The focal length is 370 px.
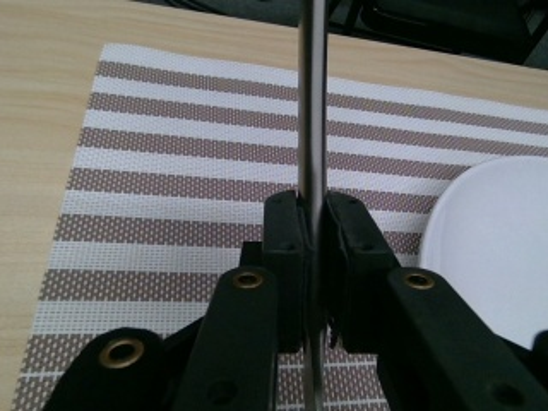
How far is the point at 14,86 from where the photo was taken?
6.80 inches

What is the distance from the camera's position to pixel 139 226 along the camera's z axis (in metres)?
0.149

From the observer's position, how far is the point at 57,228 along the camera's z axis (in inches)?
5.59

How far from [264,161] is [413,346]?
129mm

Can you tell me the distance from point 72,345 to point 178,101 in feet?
0.392

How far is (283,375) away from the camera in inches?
4.79

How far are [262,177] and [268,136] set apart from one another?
0.086 ft

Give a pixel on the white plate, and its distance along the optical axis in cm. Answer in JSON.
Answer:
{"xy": [543, 249], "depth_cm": 17.9}

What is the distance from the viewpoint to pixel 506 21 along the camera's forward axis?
31.00 inches

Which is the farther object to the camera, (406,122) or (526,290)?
(406,122)

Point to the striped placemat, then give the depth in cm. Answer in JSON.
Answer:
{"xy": [175, 154], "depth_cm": 17.1}

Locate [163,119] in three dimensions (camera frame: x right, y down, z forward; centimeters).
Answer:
(-5.3, -4.2, 18.0)

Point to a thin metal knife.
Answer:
[310, 103]

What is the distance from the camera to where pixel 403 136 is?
0.210 m

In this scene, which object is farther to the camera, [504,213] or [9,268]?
[504,213]

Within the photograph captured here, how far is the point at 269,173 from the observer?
17.6cm

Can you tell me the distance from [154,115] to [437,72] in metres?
0.190

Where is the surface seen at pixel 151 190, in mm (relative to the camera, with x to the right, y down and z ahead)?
(-52, -6, 158)

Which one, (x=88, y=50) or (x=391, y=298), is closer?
(x=391, y=298)

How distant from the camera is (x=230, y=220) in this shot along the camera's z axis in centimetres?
15.9
